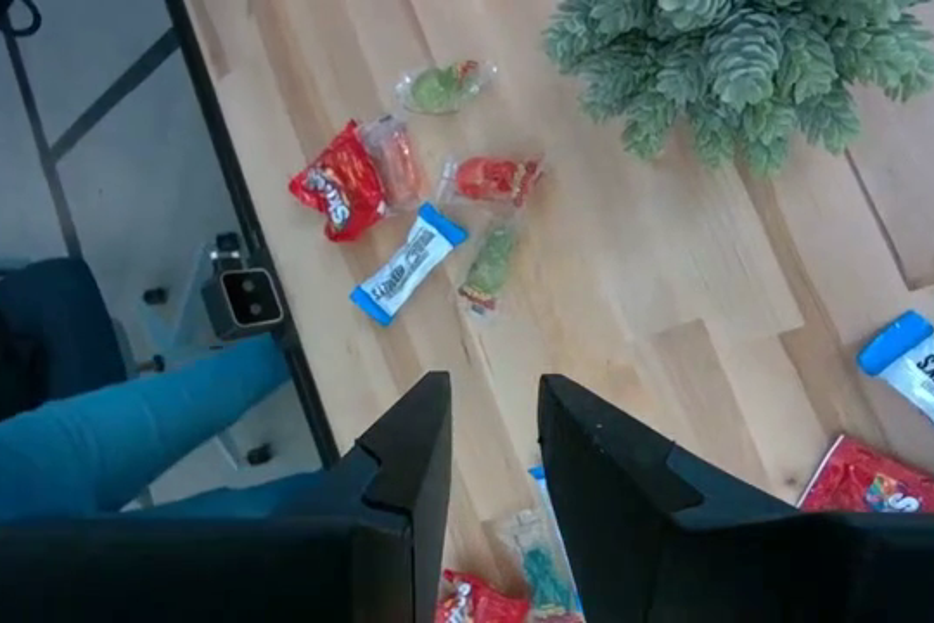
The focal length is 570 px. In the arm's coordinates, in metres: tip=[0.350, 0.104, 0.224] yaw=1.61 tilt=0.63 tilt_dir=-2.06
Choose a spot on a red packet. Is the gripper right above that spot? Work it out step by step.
Red packet: pixel (343, 179)
Where the gripper would land: (703, 322)
Offset right in the image ≈ -0.224 m
Offset up in the image ≈ 0.090 m
Image right, in the arm's axes = (cos(yaw), sin(yaw)) = (cos(1.61), sin(1.61)) = (-0.039, 0.999)
Image up, in the arm's axes = (-sin(yaw), cos(yaw)) = (-0.999, -0.039)
Move = offset right · image right + offset up · image up = -0.224 · (-0.039, 0.999) + 0.090 · (-0.999, -0.039) = (-0.081, -0.227) m
Goal = tip + move = (0.350, 0.104) + (-0.081, -0.227) = (0.269, -0.123) m
Length of the move = √((-0.081)² + (-0.227)²) = 0.241 m
Lined up (within 0.02 m)? 0.241 ≥ 0.02, so no
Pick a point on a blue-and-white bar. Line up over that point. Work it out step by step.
Blue-and-white bar: pixel (409, 262)
Where the gripper would land: (703, 322)
Offset right in the image ≈ -0.175 m
Offset up in the image ≈ 0.033 m
Image right, in the arm's axes = (cos(yaw), sin(yaw)) = (cos(1.61), sin(1.61)) = (-0.039, 0.999)
Image up, in the arm's axes = (-sin(yaw), cos(yaw)) = (-0.999, -0.039)
Move = offset right · image right + offset up · image up = -0.175 · (-0.039, 0.999) + 0.033 · (-0.999, -0.039) = (-0.026, -0.176) m
Goal = tip + move = (0.350, 0.104) + (-0.026, -0.176) = (0.324, -0.072) m
Length of the move = √((-0.026)² + (-0.176)²) = 0.178 m
Already lined up (within 0.02 m)? 0.178 ≥ 0.02, so no
